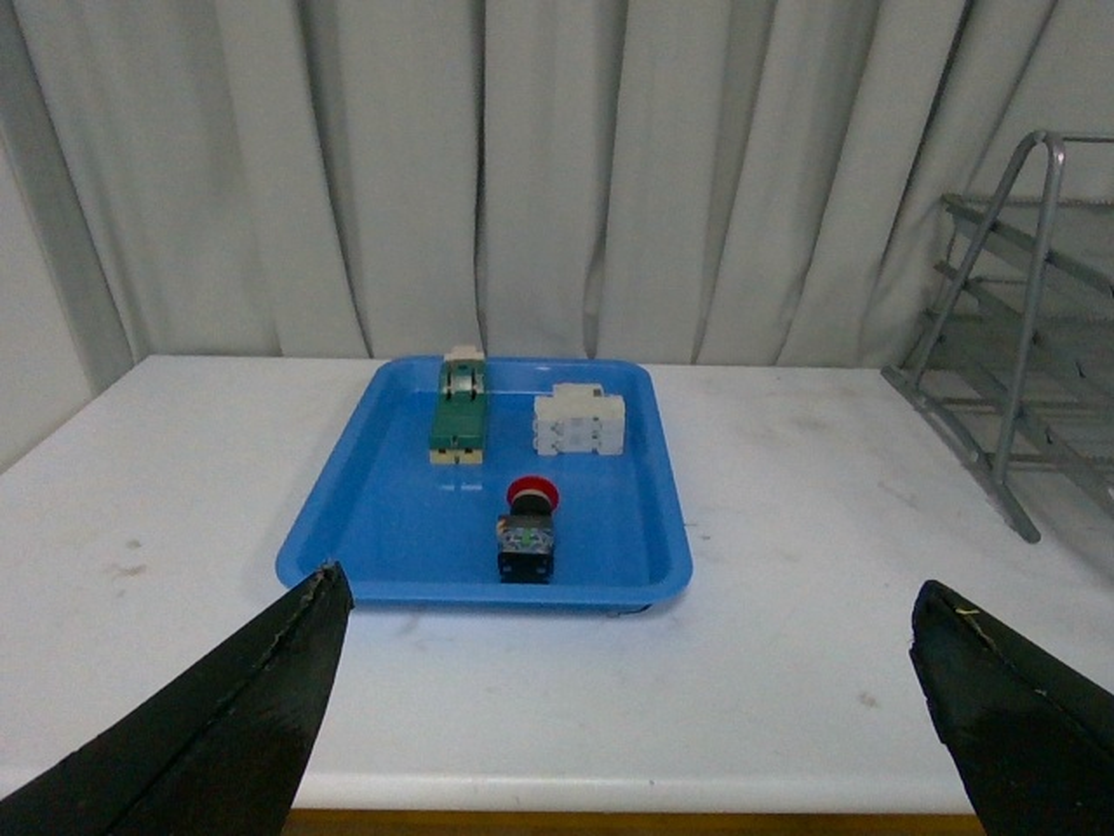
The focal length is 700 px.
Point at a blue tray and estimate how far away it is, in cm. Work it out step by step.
Pixel: (350, 525)
Edge pixels: (321, 477), (674, 486)
Size in the image = √((674 - 321)² + (486 - 477)²) = 353 px
True size ≈ 25.9 cm
Depth = focal length · true size / size in the image = 700 · 25.9 / 353 = 51.4 cm
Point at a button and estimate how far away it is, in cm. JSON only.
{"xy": [526, 532], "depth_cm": 46.3}
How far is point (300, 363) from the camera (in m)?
0.733
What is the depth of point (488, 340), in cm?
72.4
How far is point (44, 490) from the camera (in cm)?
53.5
